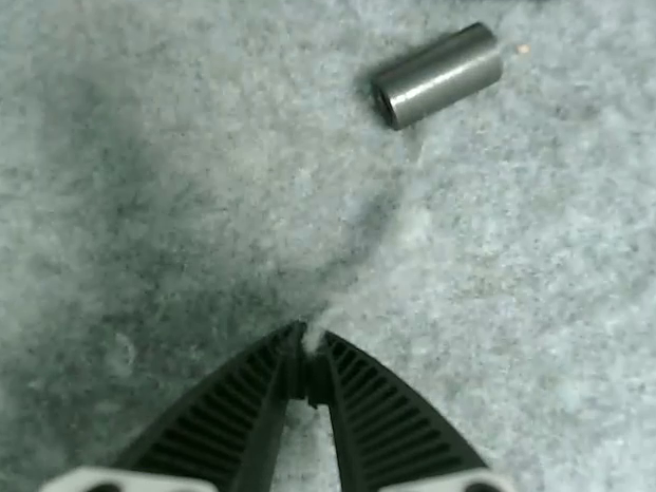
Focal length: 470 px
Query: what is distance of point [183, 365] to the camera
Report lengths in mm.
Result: 134 millimetres
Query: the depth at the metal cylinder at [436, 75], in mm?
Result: 128 millimetres
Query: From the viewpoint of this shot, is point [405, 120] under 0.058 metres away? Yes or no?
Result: No
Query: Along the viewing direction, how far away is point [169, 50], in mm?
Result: 149 millimetres
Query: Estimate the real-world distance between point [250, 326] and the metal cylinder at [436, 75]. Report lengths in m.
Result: 0.086 metres
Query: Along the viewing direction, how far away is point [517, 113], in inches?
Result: 5.4 inches
